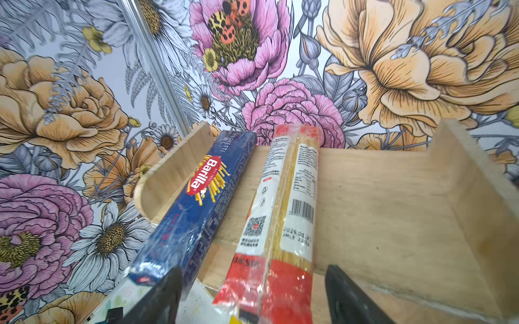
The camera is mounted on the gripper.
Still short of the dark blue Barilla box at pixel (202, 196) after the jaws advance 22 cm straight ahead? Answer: no
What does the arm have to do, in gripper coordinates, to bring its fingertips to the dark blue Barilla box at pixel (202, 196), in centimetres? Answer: left: 6.4 cm, down: 4.2 cm, forward: 13.0 cm
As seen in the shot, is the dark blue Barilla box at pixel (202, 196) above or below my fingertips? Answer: above
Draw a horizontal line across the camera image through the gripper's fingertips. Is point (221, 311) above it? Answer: no
